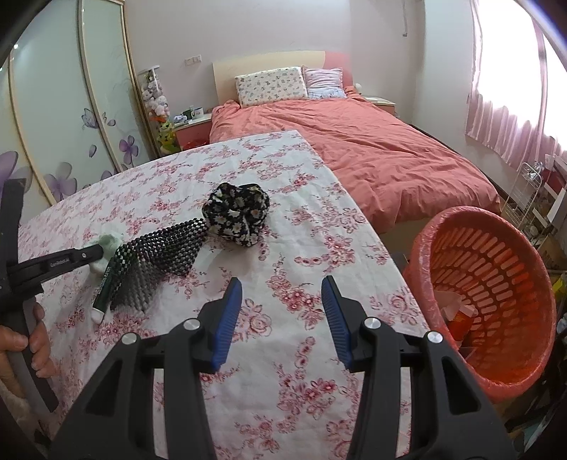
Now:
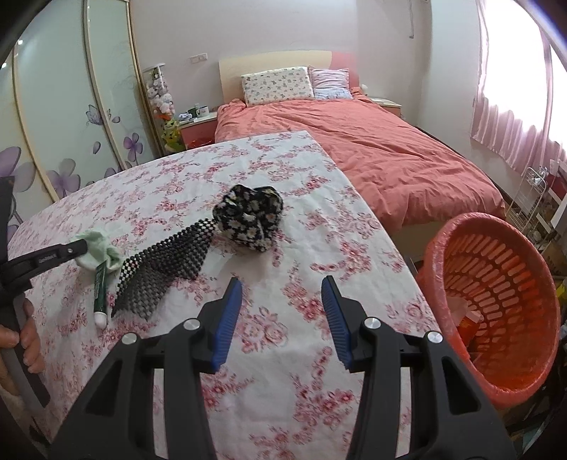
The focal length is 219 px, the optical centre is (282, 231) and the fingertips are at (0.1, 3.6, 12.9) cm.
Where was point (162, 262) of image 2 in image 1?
[155, 258]
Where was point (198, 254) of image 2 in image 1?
[190, 252]
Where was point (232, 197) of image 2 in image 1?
[219, 194]
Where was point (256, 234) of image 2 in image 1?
[241, 229]
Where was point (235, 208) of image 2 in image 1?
[222, 205]
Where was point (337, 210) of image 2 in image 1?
[322, 205]
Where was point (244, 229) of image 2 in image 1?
[229, 225]
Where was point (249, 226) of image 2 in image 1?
[234, 222]
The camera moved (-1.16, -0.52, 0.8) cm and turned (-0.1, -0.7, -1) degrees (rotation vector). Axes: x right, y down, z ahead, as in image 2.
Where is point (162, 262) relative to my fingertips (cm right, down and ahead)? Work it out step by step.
Same point in image 1: (155, 258)
Lens distortion: too large to triangulate
Estimated depth ≈ 20.3 cm
Right of the camera ≈ -12.6 cm
Down from the camera ≈ 3.2 cm
From the fingertips = (right, down, depth) - fingertips = (-12.6, 3.2, 20.3) - (0.1, 3.6, 12.9) = (-12.7, -0.4, 7.4) cm
Is that point where the fingertips would close? no
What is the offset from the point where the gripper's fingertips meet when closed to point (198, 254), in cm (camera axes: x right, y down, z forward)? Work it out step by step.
Same point in image 1: (190, 252)
Lens distortion: small
Without the rotation = (190, 252) rotated by (0.1, 0.7, 1) degrees = (193, 250)
Disparity in x = 193 - 198 = -5 px, too small to triangulate
Estimated depth ≈ 21.5 cm
Right of the camera ≈ -8.7 cm
Down from the camera ≈ 2.5 cm
From the fingertips = (right, down, depth) - fingertips = (-8.7, 2.5, 21.5) - (0.1, 3.6, 12.9) = (-8.8, -1.1, 8.6) cm
Is that point where the fingertips would close? no
